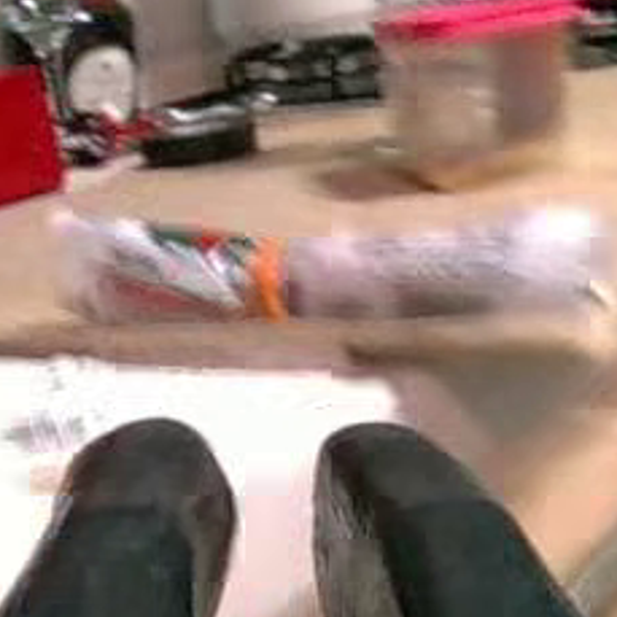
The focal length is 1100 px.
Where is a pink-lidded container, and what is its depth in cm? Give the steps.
Position in the image: (472, 71)
Edges: (390, 104), (563, 81)
Apparent span = sqrt((563 - 390)^2 + (104 - 81)^2) = 175 px
True span: about 6.8 cm
Depth = focal length * true span / apparent span = 1100 * 6.8 / 175 = 42.7 cm
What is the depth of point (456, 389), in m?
0.259
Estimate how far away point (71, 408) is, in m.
0.284
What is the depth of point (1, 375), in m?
0.318
